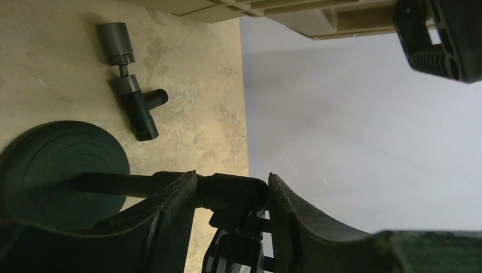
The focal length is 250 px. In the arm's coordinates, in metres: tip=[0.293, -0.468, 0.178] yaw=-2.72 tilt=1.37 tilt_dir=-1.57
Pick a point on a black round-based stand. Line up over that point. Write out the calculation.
Black round-based stand: at (57, 165)
Spot straight below the gripper: (217, 179)
Gap right in the image ≈ -0.021 m
Gap up in the image ≈ 0.015 m
Image right, in the arm's axes = (cos(yaw), sin(yaw)) = (cos(-2.72), sin(-2.72)) = (-0.912, -0.409)
Image up, in the arm's axes = (-sin(yaw), cos(yaw)) = (0.409, -0.912)
Move = gap right * image right + gap up * image up = -0.021 * (-0.912, -0.409) + 0.015 * (0.409, -0.912) = (0.025, -0.005) m
Target = tip + move = (0.293, -0.468) + (0.025, -0.005) = (0.318, -0.473) m
Length of the move = sqrt(0.025^2 + (-0.005)^2) = 0.025 m
Lined up to begin with (within 0.02 m)? 0.025 >= 0.02, so no
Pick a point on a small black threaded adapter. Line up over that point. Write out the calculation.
Small black threaded adapter: at (128, 85)
Spot straight below the gripper: (217, 179)
Gap right in the image ≈ 0.030 m (as if seen from straight overhead; perspective puts the point's pixel left of the landing spot)
Gap up in the image ≈ 0.108 m
Image right, in the arm's axes = (cos(yaw), sin(yaw)) = (cos(-2.72), sin(-2.72)) = (-0.912, -0.409)
Image up, in the arm's axes = (-sin(yaw), cos(yaw)) = (0.409, -0.912)
Move = gap right * image right + gap up * image up = 0.030 * (-0.912, -0.409) + 0.108 * (0.409, -0.912) = (0.017, -0.111) m
Target = tip + move = (0.293, -0.468) + (0.017, -0.111) = (0.310, -0.579) m
Length of the move = sqrt(0.017^2 + (-0.111)^2) = 0.112 m
Lined up to begin with (within 0.02 m)? 0.112 >= 0.02, so no
